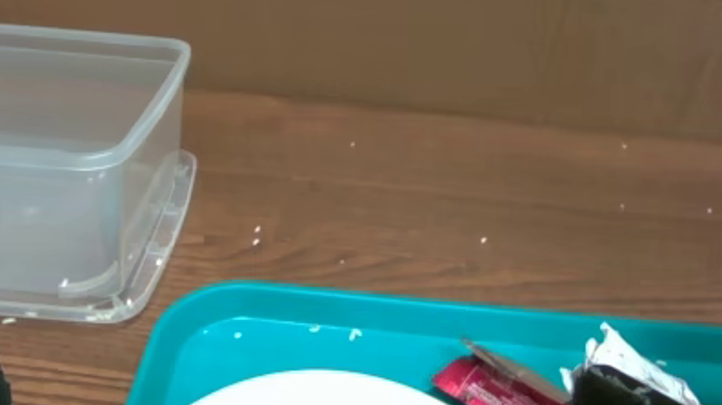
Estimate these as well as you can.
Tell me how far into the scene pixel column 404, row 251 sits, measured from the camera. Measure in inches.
Pixel column 404, row 251 sits about 16.4 inches away.

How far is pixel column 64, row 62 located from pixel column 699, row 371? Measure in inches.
~17.6 inches

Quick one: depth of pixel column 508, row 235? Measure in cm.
Roughly 44.9 centimetres.

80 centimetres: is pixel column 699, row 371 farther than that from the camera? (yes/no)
no

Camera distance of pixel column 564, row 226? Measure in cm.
The depth is 46.9 centimetres.

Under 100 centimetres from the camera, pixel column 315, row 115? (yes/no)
yes

